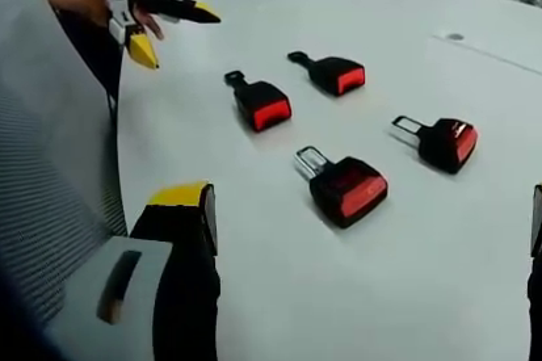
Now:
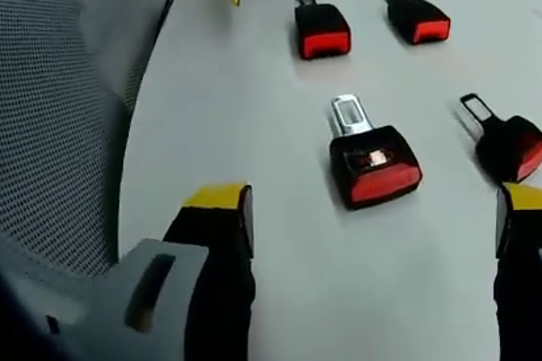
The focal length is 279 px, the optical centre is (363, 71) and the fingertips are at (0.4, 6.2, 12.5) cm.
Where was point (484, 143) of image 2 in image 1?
[424, 147]
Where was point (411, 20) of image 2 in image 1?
[331, 76]
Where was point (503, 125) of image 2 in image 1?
[432, 129]
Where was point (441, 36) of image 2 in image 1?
[360, 81]
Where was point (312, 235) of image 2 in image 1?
[324, 256]
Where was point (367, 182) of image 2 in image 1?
[350, 199]
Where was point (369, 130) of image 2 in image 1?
[333, 165]
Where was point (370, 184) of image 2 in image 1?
[353, 199]
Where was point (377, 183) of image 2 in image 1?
[357, 197]
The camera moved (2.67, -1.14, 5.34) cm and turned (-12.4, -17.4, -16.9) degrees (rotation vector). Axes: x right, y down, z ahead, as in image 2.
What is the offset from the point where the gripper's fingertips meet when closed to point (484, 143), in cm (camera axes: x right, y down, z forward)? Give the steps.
In image 1: (424, 147)
Lens distortion: too large to triangulate
Depth by eye ≈ 19.6 cm
Right of the camera ≈ 9.4 cm
Down from the camera ≈ 5.6 cm
Offset = (right, down, depth) - fingertips = (9.4, 5.6, 19.6) - (0.4, 6.2, 12.5) = (9.0, -0.6, 7.1) cm
If I closed now, would that point be between the fingertips? no
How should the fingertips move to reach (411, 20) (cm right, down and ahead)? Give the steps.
In image 1: (331, 76)
Lens distortion: too large to triangulate
Depth by eye ≈ 29.8 cm
Right of the camera = (x - centre x) × depth / focal length = (411 - 363) × 29.8 / 279 = 5.1 cm
Down from the camera = (y - centre y) × depth / focal length = (20 - 71) × 29.8 / 279 = -5.4 cm
Offset = (right, down, depth) - fingertips = (5.1, -5.4, 29.8) - (0.4, 6.2, 12.5) = (4.7, -11.6, 17.3) cm
If I closed now, would that point be between the fingertips? no
